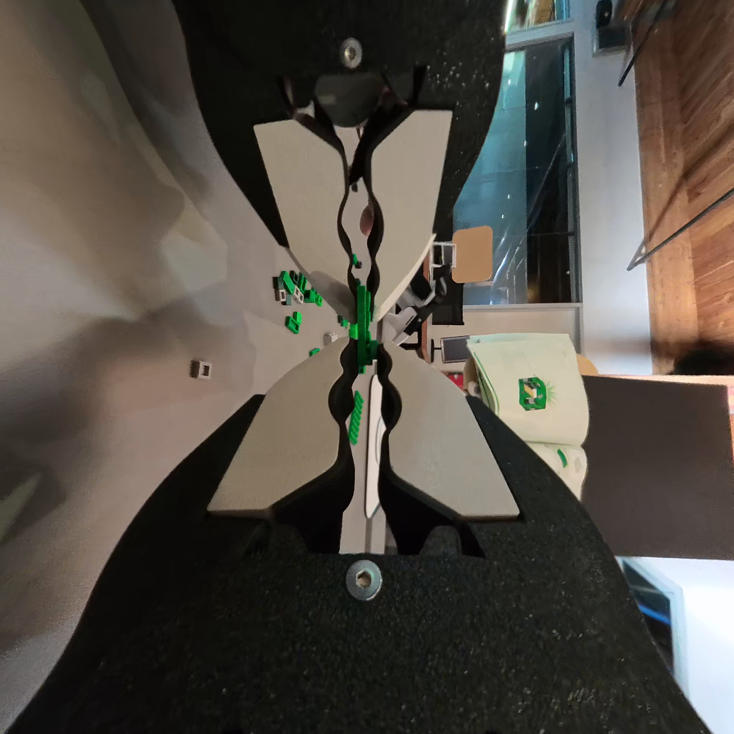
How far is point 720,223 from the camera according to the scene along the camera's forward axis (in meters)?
3.016

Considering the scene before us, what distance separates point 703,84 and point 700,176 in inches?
37.84

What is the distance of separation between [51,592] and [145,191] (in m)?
0.136

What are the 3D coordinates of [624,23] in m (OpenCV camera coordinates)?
(3.227, -4.304, 3.855)

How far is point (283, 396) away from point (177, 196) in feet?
0.345

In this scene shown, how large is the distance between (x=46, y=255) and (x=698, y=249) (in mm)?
4943

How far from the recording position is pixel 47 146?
0.289 feet

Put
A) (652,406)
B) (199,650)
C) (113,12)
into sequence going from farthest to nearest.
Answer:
(652,406) > (113,12) > (199,650)

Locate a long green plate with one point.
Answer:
(355, 417)

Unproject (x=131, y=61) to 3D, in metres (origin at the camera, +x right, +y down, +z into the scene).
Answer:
(-0.085, -0.110, 0.111)

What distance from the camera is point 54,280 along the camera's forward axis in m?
0.090

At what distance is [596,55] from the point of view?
393.4cm

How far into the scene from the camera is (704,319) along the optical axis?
3153mm

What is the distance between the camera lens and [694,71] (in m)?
3.347

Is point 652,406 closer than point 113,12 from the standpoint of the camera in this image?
No

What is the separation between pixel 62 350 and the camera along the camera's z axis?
0.304 ft

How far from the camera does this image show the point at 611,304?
3.556m

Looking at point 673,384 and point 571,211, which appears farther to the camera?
point 571,211
